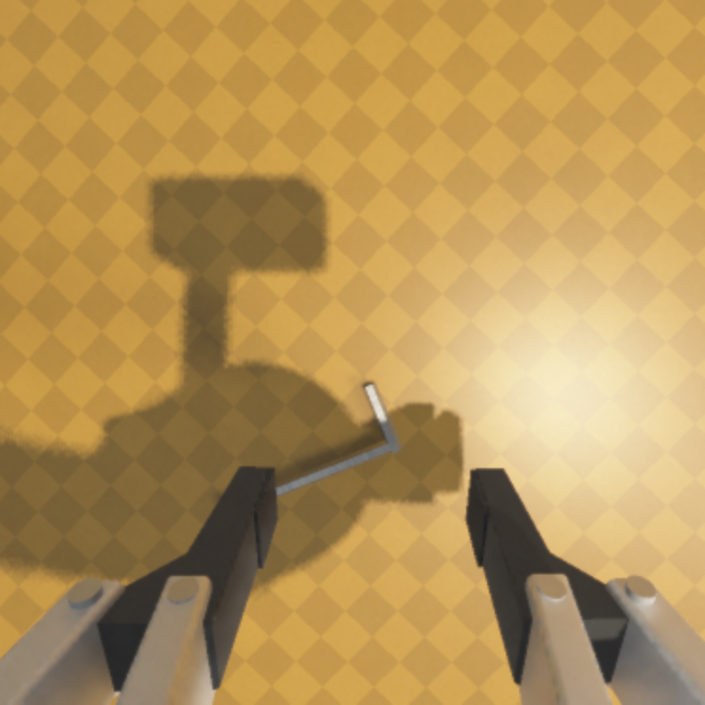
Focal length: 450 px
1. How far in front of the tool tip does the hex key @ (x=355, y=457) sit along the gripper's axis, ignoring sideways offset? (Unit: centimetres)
4.1 cm
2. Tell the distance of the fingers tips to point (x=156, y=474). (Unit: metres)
0.096 m
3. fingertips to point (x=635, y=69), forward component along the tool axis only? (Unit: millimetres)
75 mm
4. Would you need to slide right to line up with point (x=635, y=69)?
Yep
